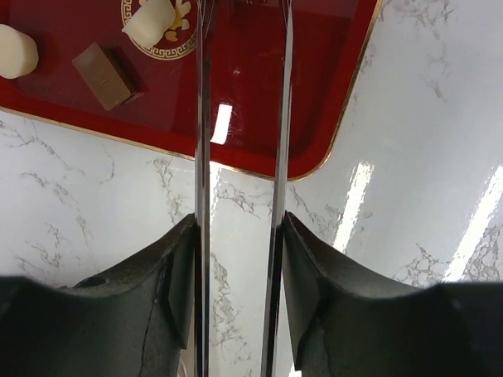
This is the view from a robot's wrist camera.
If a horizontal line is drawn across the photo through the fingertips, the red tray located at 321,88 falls above it.
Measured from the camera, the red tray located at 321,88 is 204 mm away.
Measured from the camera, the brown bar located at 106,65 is 196 mm away.
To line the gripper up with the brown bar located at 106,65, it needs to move 81 mm left.
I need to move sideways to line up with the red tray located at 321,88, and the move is 51 mm right.
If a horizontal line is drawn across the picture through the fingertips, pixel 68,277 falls below it.
